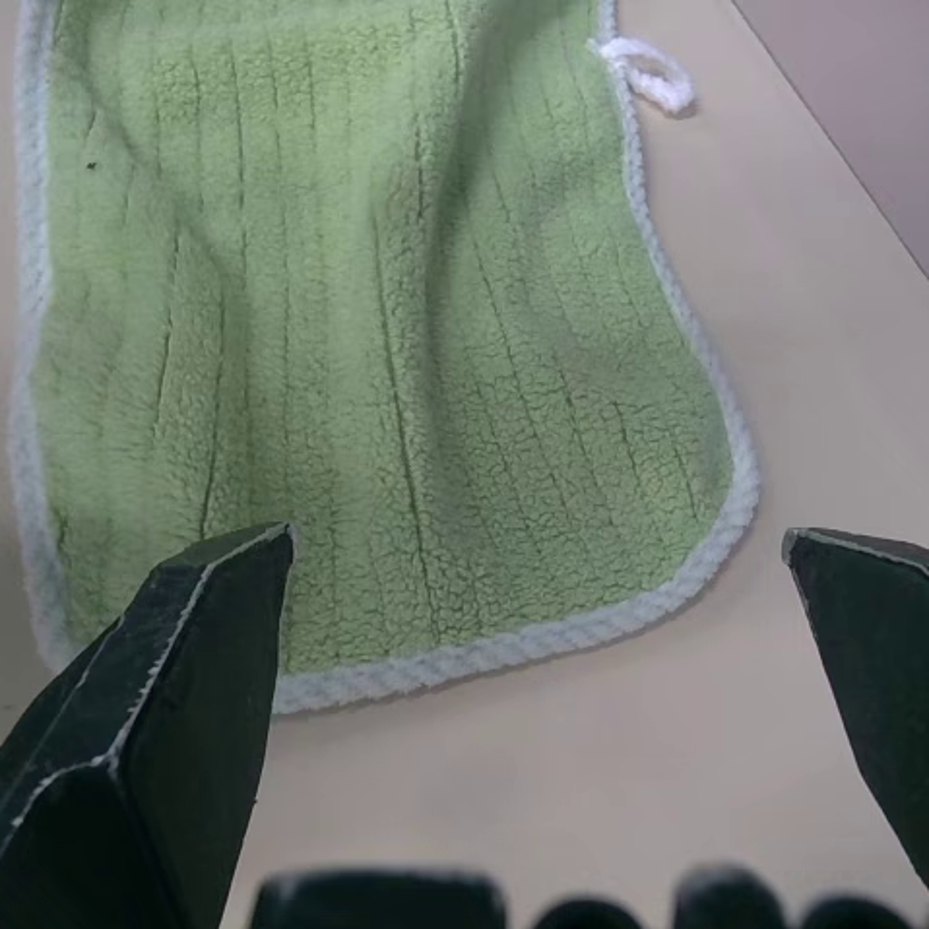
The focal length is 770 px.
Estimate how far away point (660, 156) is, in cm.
28.0
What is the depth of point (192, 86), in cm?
23.9
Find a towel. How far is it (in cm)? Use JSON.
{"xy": [350, 291], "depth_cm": 21.9}
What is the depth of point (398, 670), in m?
0.182
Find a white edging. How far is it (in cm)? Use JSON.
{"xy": [392, 677], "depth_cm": 18.1}
